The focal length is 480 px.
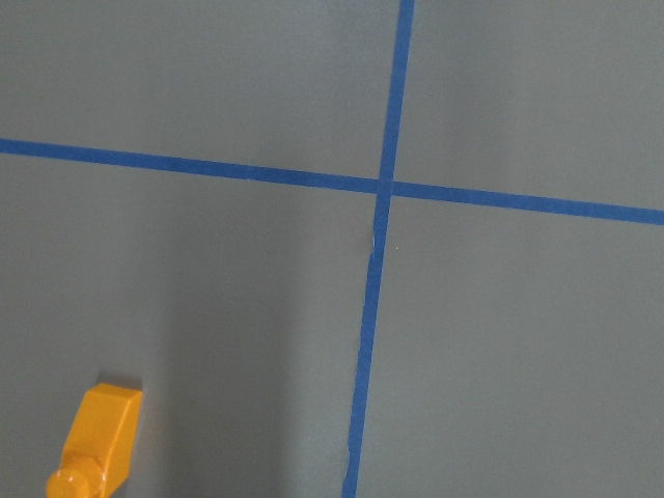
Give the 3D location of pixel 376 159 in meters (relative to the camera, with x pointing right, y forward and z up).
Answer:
(0.029, 0.330, 0.061)

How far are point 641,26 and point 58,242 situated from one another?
42.9cm

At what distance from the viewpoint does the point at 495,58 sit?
0.33 meters

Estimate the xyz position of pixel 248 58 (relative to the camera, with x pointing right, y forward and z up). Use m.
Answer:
(-0.058, 0.330, 0.130)

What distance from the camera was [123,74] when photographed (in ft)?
1.09

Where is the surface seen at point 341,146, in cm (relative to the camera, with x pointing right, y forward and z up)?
(0.6, 33.0, 6.9)

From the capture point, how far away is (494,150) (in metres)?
0.33

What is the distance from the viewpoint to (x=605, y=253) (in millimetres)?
330

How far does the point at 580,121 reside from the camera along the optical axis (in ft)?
1.08

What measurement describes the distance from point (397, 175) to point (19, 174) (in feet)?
0.86

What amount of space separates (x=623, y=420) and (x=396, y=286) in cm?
18.3

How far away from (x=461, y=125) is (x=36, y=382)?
34.6 centimetres

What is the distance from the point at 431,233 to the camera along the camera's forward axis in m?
0.33

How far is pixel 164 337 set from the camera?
0.33 meters

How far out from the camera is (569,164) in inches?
12.95

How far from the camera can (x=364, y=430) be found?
0.33m

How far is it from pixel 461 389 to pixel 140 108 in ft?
0.97

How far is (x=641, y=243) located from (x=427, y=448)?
0.20 meters
